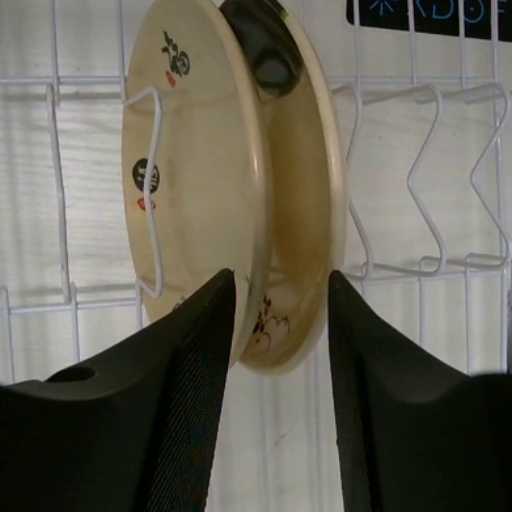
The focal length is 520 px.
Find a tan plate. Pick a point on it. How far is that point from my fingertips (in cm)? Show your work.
Where the fingertips would meet: at (281, 282), depth ≈ 14.9 cm
Tan plate: at (307, 155), depth ≈ 16.2 cm
Forward = object depth - fingertip depth = 16.2 - 14.9 = 1.3 cm
Right of the fingertips ≈ 0.8 cm
Down from the fingertips ≈ -3.9 cm
Distance = sqrt(forward^2 + right^2 + down^2) = sqrt(1.3^2 + 0.8^2 + (-3.9)^2) = 4.2 cm
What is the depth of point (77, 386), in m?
0.066
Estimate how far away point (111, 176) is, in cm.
27.2
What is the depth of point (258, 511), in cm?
30.1
